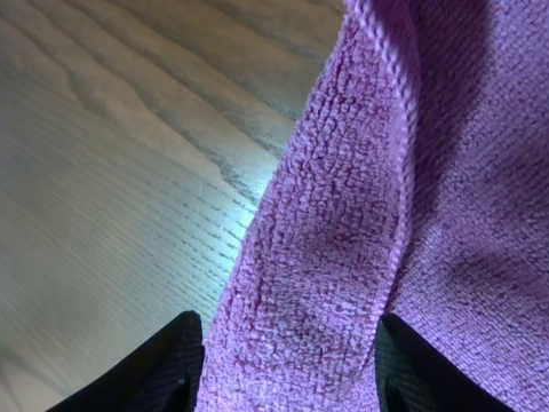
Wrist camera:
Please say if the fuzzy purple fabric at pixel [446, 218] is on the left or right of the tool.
right
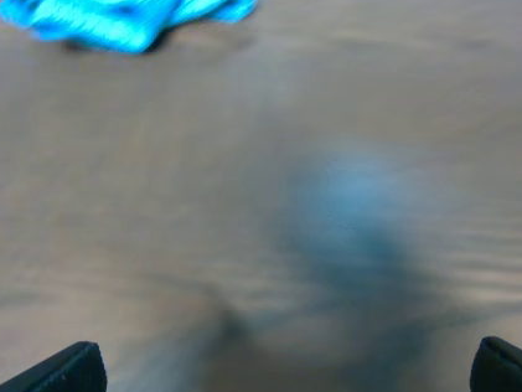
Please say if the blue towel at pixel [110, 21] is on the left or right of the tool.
left
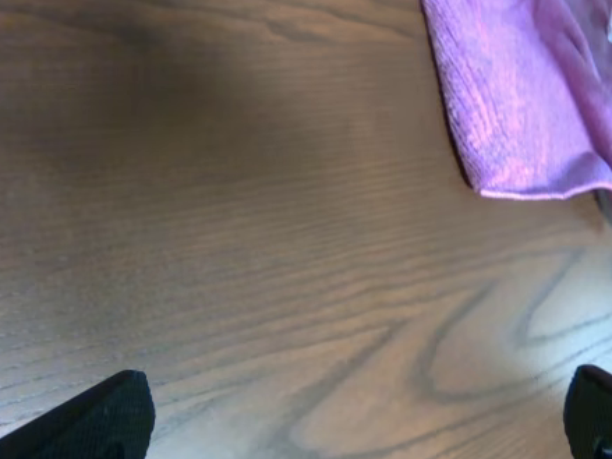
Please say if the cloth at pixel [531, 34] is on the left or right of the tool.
right
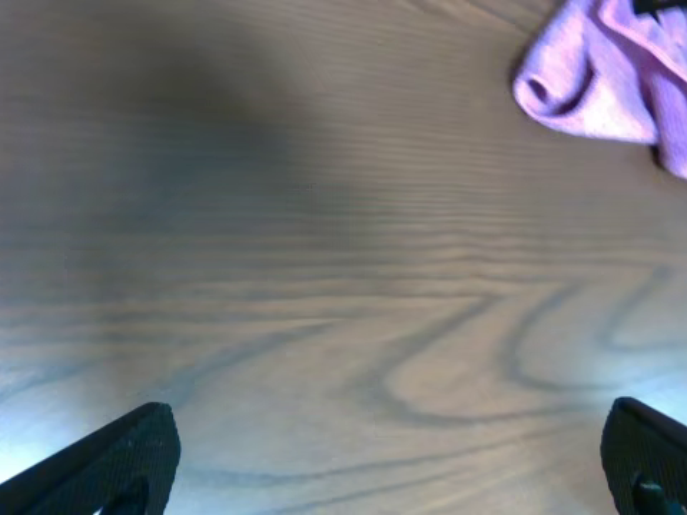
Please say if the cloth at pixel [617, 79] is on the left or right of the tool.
right
